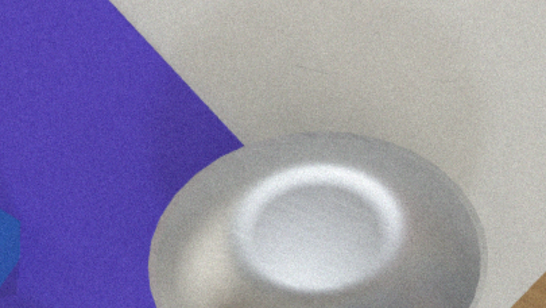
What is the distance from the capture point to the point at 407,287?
0.254 metres

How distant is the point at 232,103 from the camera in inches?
8.81

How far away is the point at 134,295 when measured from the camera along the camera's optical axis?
275mm

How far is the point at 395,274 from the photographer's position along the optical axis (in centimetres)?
25.5

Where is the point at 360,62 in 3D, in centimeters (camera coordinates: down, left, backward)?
(-3.7, -3.6, -21.3)

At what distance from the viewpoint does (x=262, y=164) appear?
0.728 ft

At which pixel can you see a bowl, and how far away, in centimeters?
(318, 251), 25.3 centimeters

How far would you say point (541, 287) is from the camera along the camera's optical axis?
1374 millimetres

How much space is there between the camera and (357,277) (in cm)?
26.0

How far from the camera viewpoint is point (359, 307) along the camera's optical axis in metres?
0.265

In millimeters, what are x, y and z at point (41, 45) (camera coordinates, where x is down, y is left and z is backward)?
(-43, 90, -212)
